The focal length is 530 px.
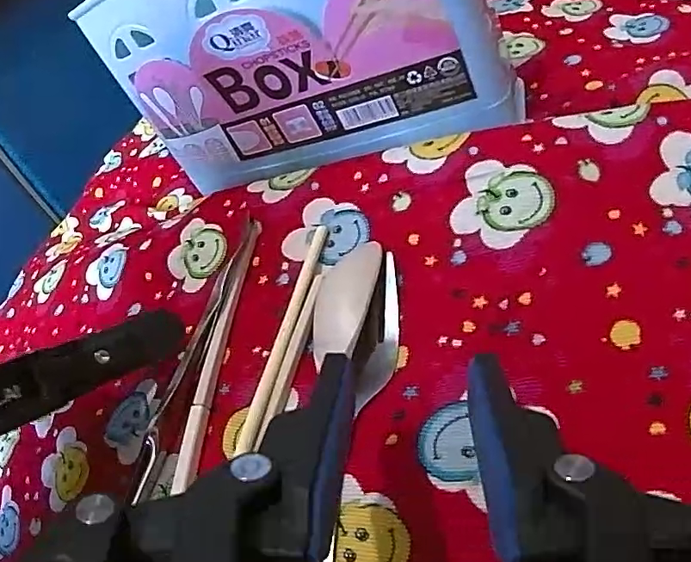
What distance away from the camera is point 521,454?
0.088m

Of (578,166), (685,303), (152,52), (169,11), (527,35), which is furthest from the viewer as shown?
(527,35)

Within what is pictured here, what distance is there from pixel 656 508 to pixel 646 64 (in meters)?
0.222

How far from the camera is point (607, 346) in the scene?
134 millimetres

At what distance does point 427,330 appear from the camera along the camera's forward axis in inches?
6.75

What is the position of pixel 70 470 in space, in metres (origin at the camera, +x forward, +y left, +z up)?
(0.206, 0.126, -0.087)

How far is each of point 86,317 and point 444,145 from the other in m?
0.219

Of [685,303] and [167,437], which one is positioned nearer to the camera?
[685,303]

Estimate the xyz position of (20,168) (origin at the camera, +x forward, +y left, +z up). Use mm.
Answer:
(592, 435, 136)

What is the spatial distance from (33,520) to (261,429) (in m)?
0.138

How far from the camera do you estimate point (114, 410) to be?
0.219 m

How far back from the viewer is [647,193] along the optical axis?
155 mm

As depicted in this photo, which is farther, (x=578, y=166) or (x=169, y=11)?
(x=169, y=11)

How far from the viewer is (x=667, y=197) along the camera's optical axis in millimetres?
150

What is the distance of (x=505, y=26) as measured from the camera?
0.943 feet

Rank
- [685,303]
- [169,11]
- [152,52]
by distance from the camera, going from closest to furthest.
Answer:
[685,303]
[169,11]
[152,52]

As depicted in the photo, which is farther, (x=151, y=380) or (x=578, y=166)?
(x=151, y=380)

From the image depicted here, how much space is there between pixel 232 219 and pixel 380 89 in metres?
0.094

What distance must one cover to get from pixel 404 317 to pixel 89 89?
659 mm

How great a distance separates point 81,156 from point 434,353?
66.2 centimetres

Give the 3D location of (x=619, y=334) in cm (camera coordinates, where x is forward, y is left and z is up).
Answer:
(13.4, -7.6, -1.6)

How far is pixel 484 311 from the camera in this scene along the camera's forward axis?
0.164 m

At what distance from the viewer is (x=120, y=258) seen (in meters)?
0.283
